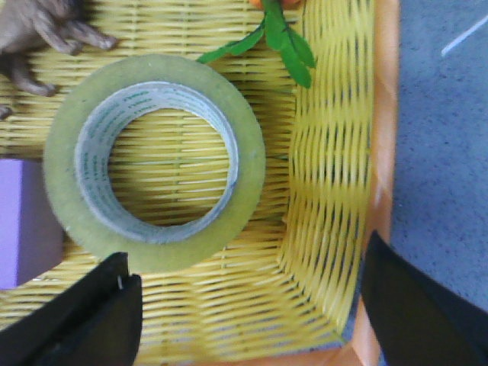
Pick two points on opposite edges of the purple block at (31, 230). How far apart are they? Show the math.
True size: about 6.0 cm
Edges: (31, 161), (31, 278)
Size in pixels = 278 - 161 = 117 px
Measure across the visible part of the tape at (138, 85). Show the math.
True size: about 11.1 cm
Edges: (53, 123), (258, 201)
Size in pixels = sqrt((258 - 53)^2 + (201 - 123)^2) = 219 px
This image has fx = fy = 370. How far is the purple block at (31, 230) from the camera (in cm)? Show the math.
Distance from the camera = focal length * true size / size in pixels = 370 * 6.0 / 117 = 19.0 cm
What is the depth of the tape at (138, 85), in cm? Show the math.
Distance from the camera = focal length * true size / size in pixels = 370 * 11.1 / 219 = 18.8 cm
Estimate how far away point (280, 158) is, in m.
0.250
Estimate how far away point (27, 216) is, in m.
0.187
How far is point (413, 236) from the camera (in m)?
0.259
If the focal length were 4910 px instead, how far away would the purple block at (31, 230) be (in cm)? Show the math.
Distance from the camera = focal length * true size / size in pixels = 4910 * 6.0 / 117 = 251.8 cm
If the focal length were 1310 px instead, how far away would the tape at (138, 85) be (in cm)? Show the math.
Distance from the camera = focal length * true size / size in pixels = 1310 * 11.1 / 219 = 66.4 cm
